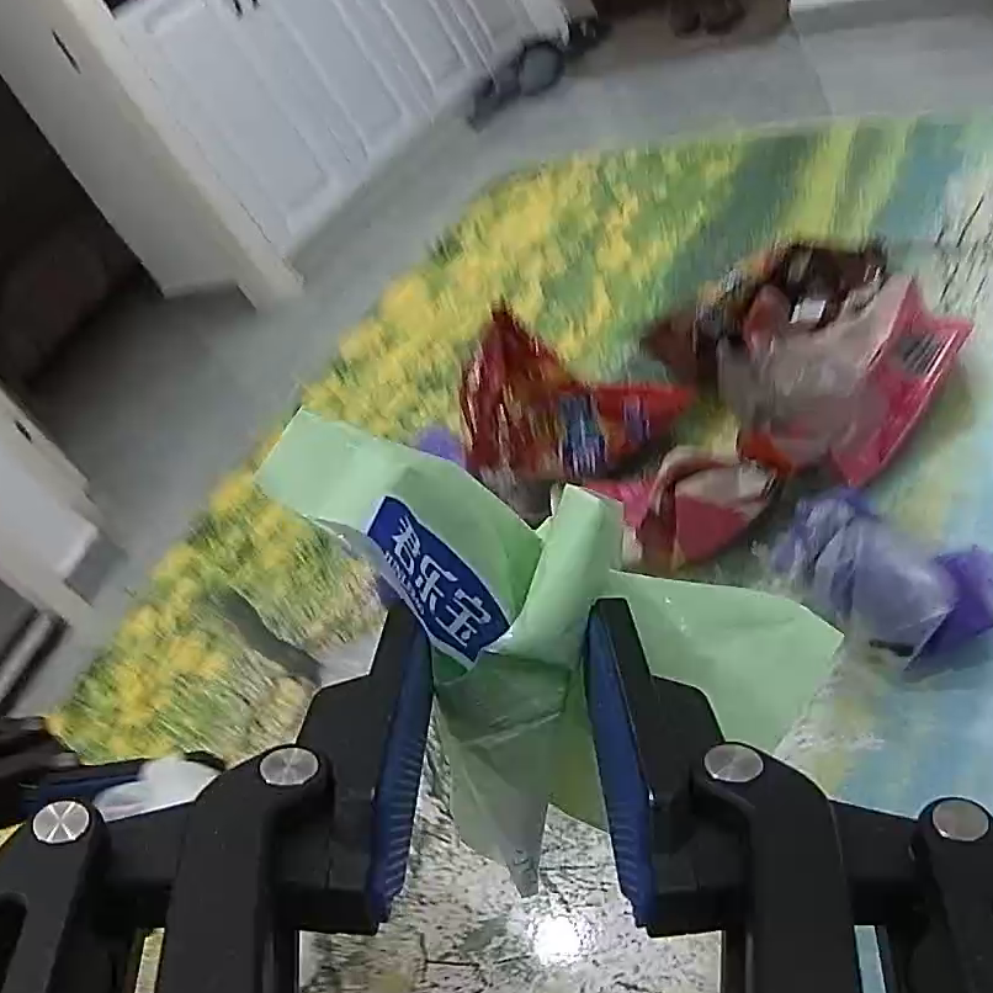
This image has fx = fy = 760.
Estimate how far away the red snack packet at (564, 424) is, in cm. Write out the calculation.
Real size ≈ 7.1 cm
Opposite edges: (462, 376), (630, 455)
Apparent size = √((630 − 462)² + (455 − 376)²) = 186 px
Distance = focal length × real size / apparent size = 760 × 7.1 / 186 = 29.0 cm
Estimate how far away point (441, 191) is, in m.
2.10
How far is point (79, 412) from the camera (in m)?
2.48
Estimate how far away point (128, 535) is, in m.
1.57
